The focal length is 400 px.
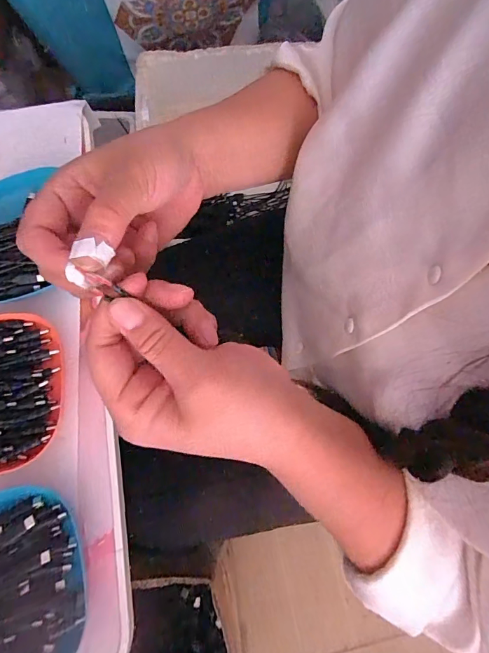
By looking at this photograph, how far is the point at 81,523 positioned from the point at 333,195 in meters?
0.349

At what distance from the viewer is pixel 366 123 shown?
242 mm

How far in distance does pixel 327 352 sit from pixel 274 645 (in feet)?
2.344

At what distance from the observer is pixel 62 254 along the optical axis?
19.6 cm

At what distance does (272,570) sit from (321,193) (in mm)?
753

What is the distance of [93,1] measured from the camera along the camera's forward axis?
2.236 ft

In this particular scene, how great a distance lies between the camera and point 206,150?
25.3 centimetres

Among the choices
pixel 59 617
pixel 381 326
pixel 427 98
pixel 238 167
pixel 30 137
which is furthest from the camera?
pixel 30 137

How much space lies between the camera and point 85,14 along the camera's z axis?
706 mm

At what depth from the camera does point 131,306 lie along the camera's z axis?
0.202 meters

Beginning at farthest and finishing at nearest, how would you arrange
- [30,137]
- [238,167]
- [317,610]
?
[317,610] → [30,137] → [238,167]

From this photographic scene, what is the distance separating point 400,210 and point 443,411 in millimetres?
116

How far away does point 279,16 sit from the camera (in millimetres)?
757

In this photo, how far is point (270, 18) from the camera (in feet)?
2.515

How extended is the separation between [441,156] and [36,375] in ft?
1.244

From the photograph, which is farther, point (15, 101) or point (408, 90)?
point (15, 101)

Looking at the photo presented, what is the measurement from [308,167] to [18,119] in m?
0.391

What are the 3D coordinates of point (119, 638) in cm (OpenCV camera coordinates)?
(-9.9, 24.0, 37.0)

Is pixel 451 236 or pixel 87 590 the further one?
pixel 87 590

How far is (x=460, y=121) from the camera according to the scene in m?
0.191

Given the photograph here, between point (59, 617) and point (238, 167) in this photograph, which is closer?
point (238, 167)

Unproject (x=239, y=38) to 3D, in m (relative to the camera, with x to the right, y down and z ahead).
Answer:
(-0.011, -0.672, 0.819)

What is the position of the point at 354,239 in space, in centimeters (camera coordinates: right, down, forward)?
(7.7, -6.4, 27.0)
